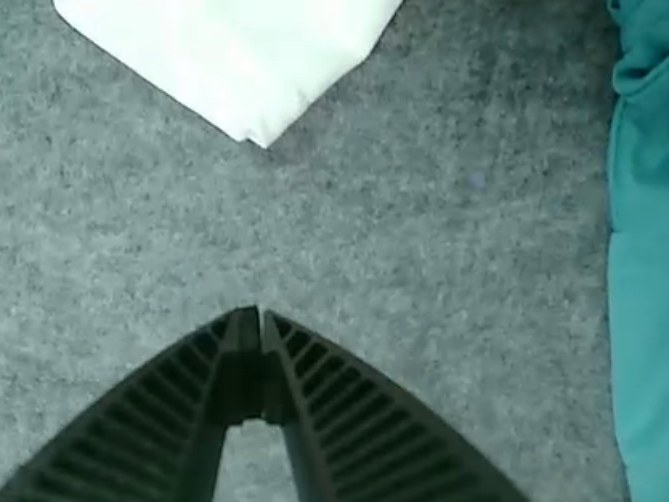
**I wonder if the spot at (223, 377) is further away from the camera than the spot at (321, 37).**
No.

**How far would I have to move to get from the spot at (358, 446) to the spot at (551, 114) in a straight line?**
16.5 cm.

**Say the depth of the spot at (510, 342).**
25.0 cm.

